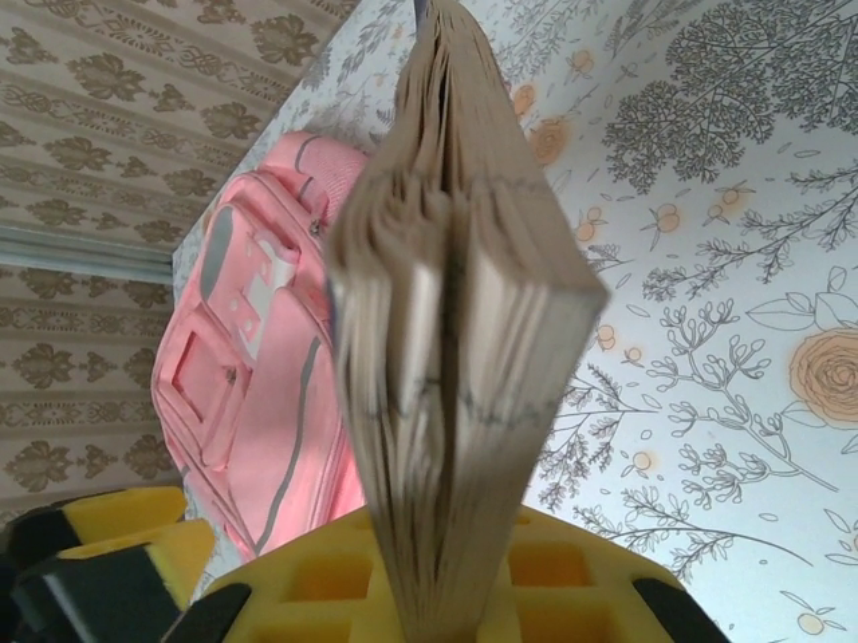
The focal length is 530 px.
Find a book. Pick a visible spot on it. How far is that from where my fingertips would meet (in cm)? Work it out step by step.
Where the fingertips would meet: at (439, 520), depth: about 9.3 cm
Book: at (469, 300), depth: about 5.3 cm
Ahead = object depth - fingertip depth = 5.3 - 9.3 = -4.0 cm
Right of the fingertips: about 0.3 cm
Down from the fingertips: about -3.8 cm
Straight-line distance = sqrt(ahead^2 + right^2 + down^2) = sqrt((-4.0)^2 + 0.3^2 + (-3.8)^2) = 5.5 cm
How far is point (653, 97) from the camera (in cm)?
27.9
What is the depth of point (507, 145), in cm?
6.7
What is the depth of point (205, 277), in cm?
54.4
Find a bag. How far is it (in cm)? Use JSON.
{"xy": [243, 378], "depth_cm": 47.9}
